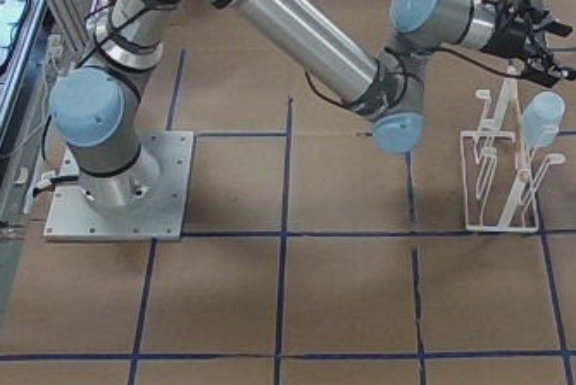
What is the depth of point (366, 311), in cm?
110.5
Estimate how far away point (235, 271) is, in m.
1.146
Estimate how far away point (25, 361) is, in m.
1.059
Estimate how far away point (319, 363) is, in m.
1.056
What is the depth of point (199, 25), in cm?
146.0
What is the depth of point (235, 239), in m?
1.179
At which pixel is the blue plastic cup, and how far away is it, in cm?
(542, 118), 112.1 cm
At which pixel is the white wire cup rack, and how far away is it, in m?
(497, 194), 1.205 m
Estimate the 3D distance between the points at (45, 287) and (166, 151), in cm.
34.6
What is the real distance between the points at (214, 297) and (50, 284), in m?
0.295
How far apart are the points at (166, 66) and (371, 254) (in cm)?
65.1
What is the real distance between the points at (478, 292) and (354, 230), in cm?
25.4
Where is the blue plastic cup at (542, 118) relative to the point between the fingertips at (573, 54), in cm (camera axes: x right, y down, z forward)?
-3.3, 9.3, 6.0
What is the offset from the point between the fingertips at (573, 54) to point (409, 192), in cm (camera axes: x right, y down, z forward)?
-25.7, 21.2, 16.2
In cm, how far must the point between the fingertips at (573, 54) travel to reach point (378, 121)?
37.3
